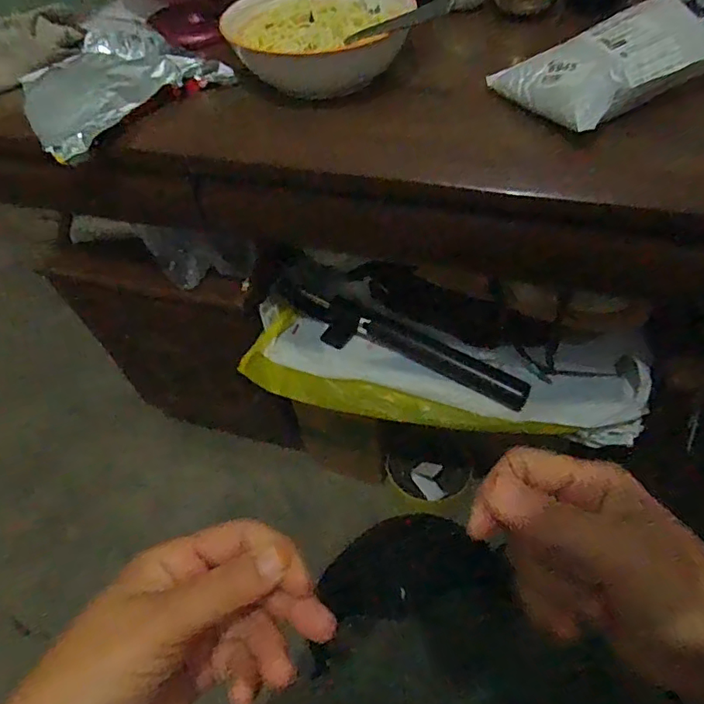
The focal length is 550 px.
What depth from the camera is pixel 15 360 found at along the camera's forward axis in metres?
1.337

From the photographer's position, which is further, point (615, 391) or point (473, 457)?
point (473, 457)

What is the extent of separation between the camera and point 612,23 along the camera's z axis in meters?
0.444

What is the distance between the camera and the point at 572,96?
407 millimetres

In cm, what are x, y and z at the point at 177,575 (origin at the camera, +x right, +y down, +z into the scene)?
(-7.6, 9.8, 24.5)

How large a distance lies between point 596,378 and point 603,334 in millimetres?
54

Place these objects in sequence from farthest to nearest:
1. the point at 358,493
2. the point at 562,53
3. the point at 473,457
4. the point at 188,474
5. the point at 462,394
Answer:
the point at 188,474
the point at 358,493
the point at 473,457
the point at 462,394
the point at 562,53

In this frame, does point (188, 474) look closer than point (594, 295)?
No

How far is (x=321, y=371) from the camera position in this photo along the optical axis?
69.9cm

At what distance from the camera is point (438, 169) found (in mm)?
567

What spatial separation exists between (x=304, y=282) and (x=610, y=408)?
0.399m

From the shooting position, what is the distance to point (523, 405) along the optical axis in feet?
2.140

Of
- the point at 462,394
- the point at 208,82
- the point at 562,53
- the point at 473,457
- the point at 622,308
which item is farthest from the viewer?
the point at 473,457

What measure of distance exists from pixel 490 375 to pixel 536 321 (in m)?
0.085

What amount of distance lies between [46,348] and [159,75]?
1.024 metres

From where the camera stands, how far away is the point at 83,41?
58.7 cm

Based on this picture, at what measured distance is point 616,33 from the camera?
0.431 meters

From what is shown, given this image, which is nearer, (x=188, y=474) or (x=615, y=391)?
(x=615, y=391)

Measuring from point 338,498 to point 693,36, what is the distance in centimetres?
79.3

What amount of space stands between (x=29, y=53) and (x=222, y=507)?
75.4 cm

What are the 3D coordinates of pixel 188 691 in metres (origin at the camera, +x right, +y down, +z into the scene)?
(-0.074, 0.153, 0.254)

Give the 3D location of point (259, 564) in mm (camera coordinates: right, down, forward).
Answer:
(-40, 93, 245)

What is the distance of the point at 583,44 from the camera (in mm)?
435
